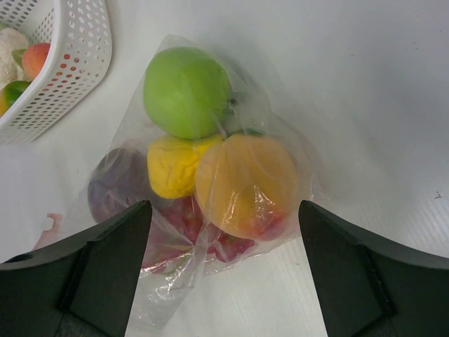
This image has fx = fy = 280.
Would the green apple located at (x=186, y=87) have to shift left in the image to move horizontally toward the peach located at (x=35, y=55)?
yes
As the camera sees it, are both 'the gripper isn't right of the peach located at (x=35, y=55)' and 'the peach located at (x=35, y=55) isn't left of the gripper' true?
no
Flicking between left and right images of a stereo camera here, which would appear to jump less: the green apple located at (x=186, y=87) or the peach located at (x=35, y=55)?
the peach
